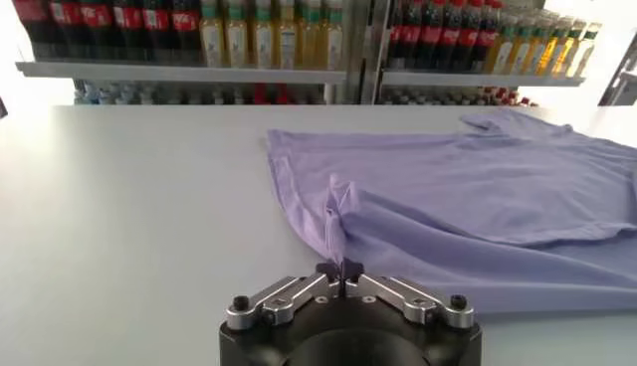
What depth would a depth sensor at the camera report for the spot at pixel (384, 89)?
1326 mm
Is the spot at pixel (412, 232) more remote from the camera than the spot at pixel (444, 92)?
no
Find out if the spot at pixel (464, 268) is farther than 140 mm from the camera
yes
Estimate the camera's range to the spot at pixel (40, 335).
191 mm
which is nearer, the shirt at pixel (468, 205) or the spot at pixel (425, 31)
the shirt at pixel (468, 205)
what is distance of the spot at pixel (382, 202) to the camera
301 mm
